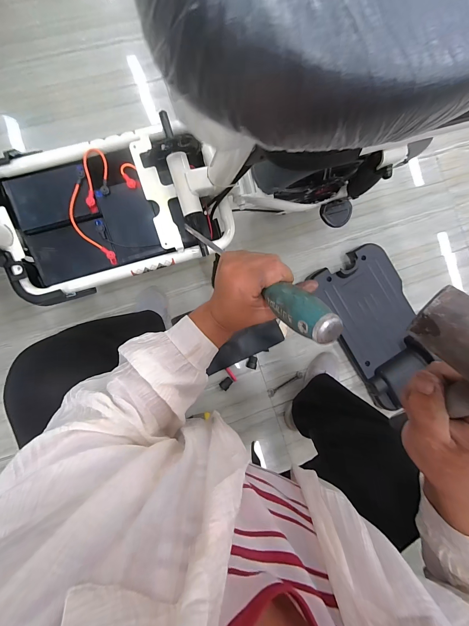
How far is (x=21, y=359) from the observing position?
13.25 inches

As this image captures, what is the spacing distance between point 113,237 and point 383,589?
619mm

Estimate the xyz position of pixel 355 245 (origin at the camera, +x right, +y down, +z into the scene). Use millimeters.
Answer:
(383, -214, 846)

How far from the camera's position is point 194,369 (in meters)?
0.311

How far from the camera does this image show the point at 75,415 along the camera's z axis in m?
0.288

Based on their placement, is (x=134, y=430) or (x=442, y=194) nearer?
(x=134, y=430)

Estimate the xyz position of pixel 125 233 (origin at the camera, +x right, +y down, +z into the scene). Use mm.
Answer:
(-225, -163, 550)

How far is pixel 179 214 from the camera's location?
540 millimetres

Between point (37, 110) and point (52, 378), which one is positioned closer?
point (52, 378)

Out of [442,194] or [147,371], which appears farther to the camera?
[442,194]

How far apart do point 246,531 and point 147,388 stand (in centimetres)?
16.3

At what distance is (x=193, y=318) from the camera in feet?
1.042

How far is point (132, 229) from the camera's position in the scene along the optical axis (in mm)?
551

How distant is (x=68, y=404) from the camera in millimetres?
302

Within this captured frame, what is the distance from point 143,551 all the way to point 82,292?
0.507 metres

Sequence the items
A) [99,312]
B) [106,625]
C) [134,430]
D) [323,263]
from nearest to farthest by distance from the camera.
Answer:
[106,625] → [134,430] → [99,312] → [323,263]

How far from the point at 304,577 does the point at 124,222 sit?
586 millimetres

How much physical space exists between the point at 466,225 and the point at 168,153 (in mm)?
1001

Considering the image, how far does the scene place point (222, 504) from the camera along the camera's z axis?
6.85 inches

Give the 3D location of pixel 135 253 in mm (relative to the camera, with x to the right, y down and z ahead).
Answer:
(-206, -123, 557)

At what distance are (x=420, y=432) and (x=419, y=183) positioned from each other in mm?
1054

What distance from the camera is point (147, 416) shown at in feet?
0.960

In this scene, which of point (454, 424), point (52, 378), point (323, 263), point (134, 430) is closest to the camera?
point (454, 424)
